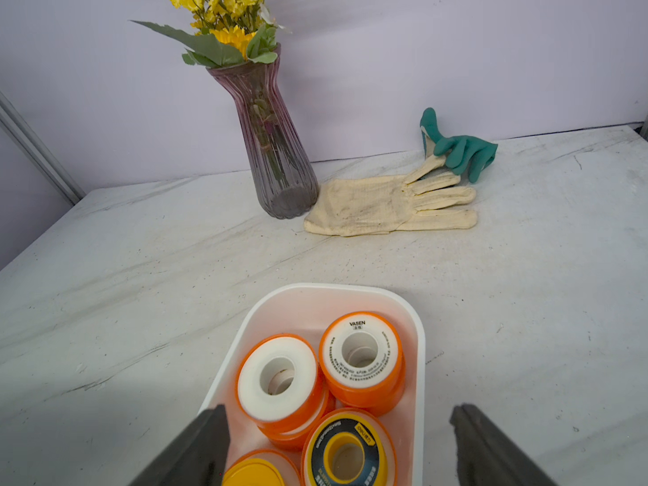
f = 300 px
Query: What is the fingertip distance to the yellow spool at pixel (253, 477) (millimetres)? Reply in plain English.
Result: From the end effector fingertips to the yellow spool at pixel (253, 477) it is 166 mm.
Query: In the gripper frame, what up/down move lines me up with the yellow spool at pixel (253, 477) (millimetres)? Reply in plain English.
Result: In the gripper frame, the vertical correction needed to align with the yellow spool at pixel (253, 477) is 142 mm down.
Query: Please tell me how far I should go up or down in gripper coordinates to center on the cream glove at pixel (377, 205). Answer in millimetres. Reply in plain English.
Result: For the arm to point straight at the cream glove at pixel (377, 205), its up/down shift in the gripper's own frame is 57 mm down.
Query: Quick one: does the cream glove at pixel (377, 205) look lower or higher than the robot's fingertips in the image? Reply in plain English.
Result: The cream glove at pixel (377, 205) is higher in the image.
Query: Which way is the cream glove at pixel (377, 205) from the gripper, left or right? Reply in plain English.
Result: To center on the cream glove at pixel (377, 205), the arm must translate right.
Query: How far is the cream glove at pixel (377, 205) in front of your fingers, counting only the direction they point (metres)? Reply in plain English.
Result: Depth-wise, along the approach, the cream glove at pixel (377, 205) lies in front of the fingers by 0.378 m.
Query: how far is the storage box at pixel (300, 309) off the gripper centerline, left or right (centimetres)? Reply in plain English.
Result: Lining my fingers up with the storage box at pixel (300, 309) takes a sideways move of 3.9 cm left.
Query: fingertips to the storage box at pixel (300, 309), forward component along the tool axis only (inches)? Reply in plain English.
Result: Depth-wise, along the approach, the storage box at pixel (300, 309) lies in front of the fingers by 7.7 in.
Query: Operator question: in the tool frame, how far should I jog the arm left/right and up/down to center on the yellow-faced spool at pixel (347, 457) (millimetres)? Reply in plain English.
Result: To line the gripper up with the yellow-faced spool at pixel (347, 457) in its own frame, it should move 8 mm right and 133 mm down.
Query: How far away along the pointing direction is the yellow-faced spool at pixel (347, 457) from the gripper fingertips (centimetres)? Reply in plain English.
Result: The gripper's remaining advance to be level with the yellow-faced spool at pixel (347, 457) is 7.0 cm.
